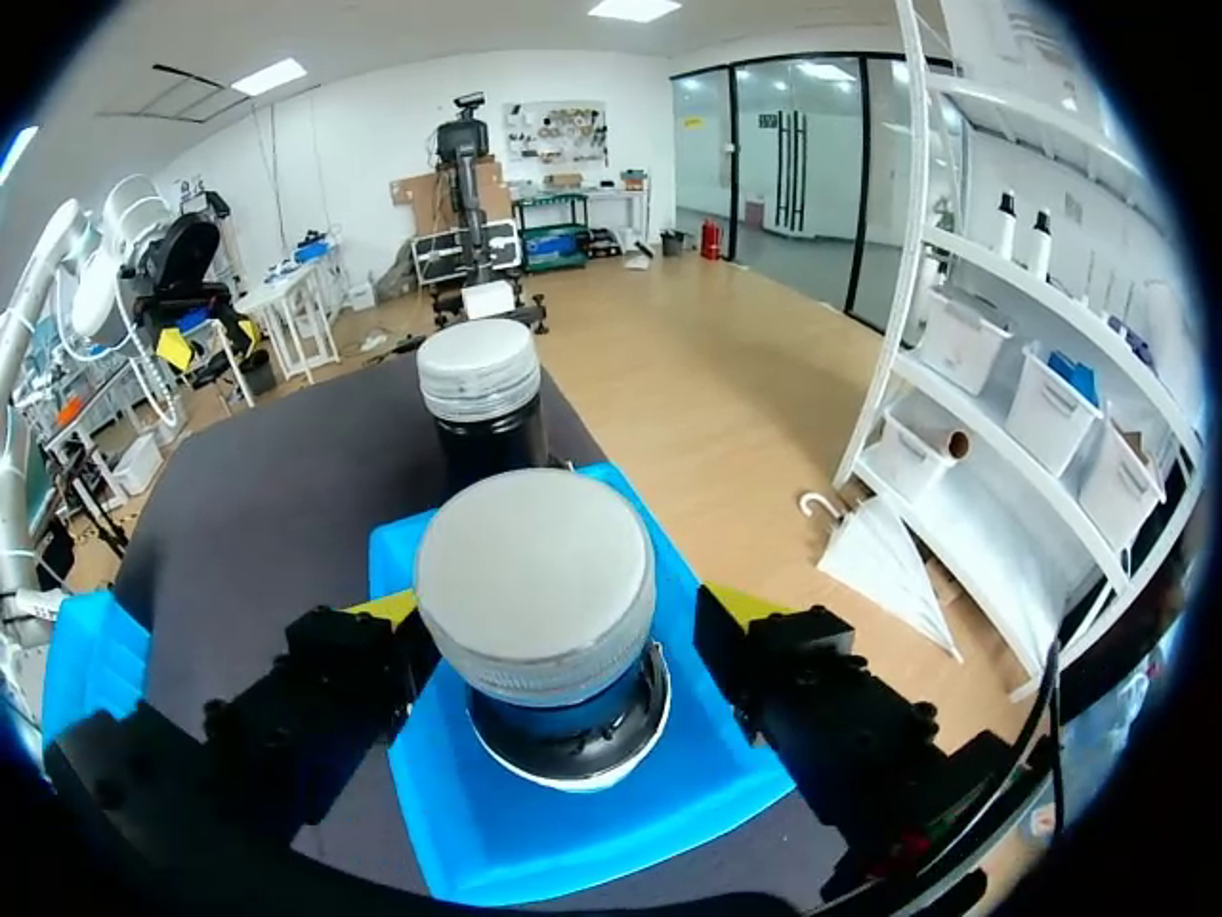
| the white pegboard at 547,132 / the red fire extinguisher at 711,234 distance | 202 centimetres |
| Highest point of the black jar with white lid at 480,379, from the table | 20 centimetres |
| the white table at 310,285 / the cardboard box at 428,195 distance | 157 centimetres |
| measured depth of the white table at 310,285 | 208 centimetres |
